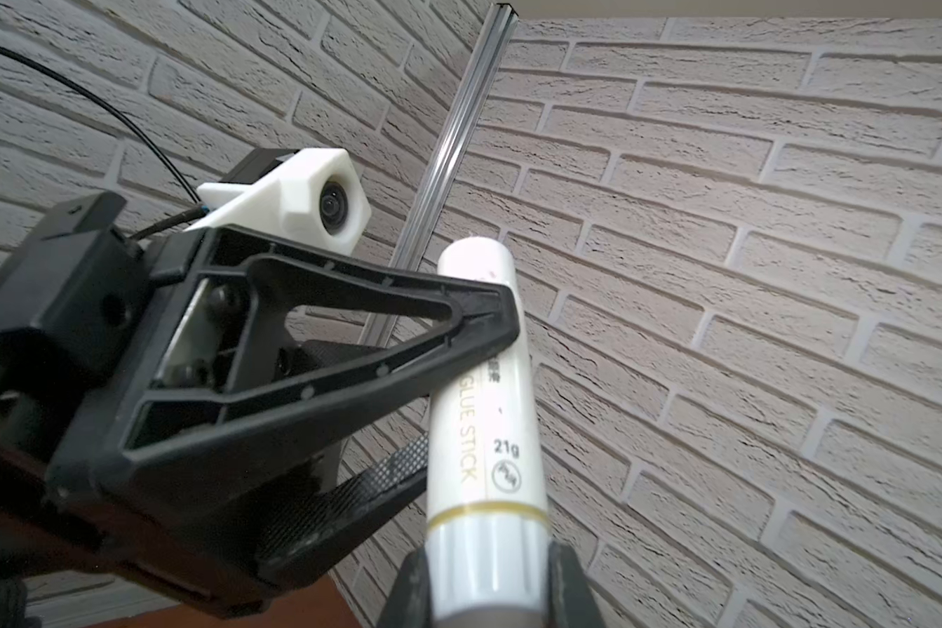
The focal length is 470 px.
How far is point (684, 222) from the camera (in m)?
0.595
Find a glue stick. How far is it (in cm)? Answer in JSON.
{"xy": [487, 530], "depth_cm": 8.5}
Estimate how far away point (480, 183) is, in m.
0.810
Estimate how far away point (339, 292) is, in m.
0.123
